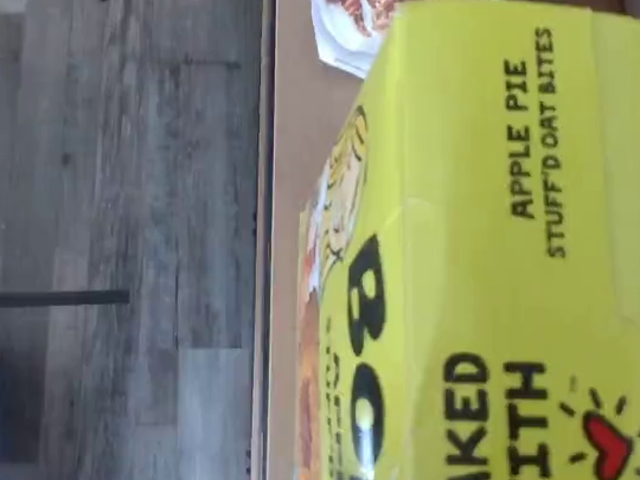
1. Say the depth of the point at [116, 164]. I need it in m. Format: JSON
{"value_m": 1.012}
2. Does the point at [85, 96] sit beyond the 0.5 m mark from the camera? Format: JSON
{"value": true}
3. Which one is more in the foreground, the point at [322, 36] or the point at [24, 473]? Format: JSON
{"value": "point at [322, 36]"}
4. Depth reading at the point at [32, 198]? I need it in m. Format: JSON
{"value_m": 0.989}
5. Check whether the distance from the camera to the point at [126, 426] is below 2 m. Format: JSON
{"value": true}
